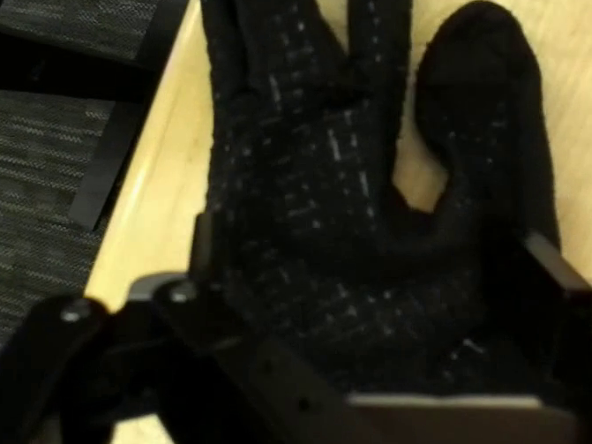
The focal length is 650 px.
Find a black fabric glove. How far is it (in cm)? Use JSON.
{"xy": [350, 269], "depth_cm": 16.9}
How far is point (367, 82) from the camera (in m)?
0.172
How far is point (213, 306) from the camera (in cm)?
11.6
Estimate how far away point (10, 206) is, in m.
1.315
